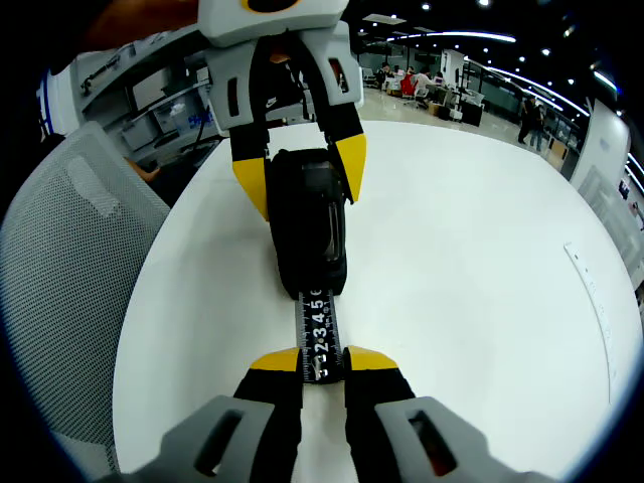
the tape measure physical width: 0.024 m.
